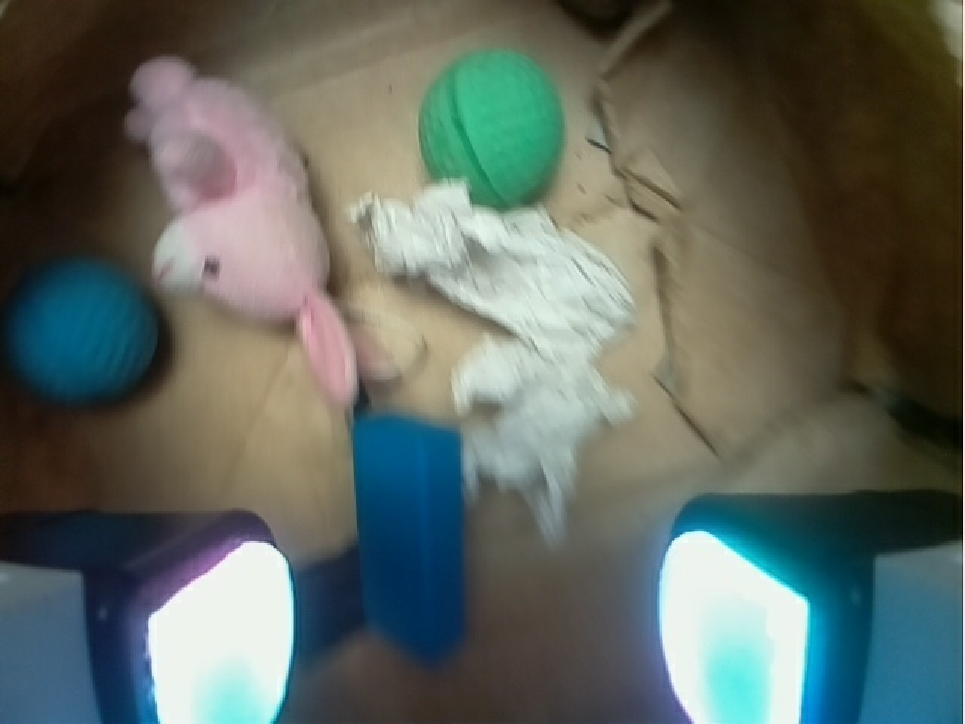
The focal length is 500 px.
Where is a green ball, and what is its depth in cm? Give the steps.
Pixel: (510, 124)
Edges: (419, 128), (564, 128)
Size in pixels = 564 - 419 = 145 px
Actual size ≈ 4.1 cm
Depth = focal length * actual size / size in pixels = 500 * 4.1 / 145 = 14.1 cm
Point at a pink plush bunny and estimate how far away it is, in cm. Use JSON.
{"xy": [243, 245], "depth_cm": 12.4}
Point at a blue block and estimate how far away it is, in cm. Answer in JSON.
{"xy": [410, 506], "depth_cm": 12.5}
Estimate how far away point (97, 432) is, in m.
0.157
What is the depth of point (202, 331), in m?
0.157
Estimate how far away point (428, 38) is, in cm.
15.8
